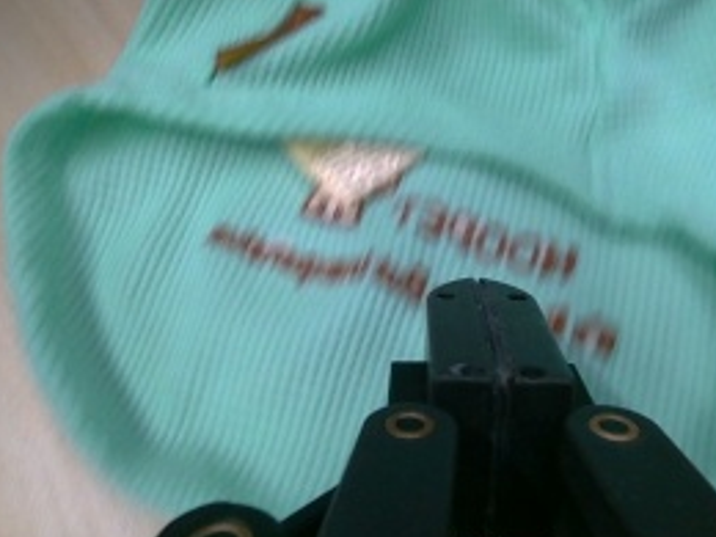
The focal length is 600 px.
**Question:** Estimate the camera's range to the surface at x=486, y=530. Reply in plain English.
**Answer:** Close to 7.2 cm.

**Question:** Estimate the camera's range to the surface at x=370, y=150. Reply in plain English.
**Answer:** Close to 15.8 cm.

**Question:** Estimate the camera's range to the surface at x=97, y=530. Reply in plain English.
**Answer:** Close to 12.4 cm.

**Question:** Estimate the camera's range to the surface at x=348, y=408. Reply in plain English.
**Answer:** Close to 12.8 cm.

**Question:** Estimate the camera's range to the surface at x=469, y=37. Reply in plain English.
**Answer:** Close to 17.1 cm.

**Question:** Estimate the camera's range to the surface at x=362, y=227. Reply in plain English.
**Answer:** Close to 14.8 cm.

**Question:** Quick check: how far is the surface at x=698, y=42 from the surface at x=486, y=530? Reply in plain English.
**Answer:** Looks like 15.2 cm.

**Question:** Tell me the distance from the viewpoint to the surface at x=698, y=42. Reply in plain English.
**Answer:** Maybe 16.0 cm.

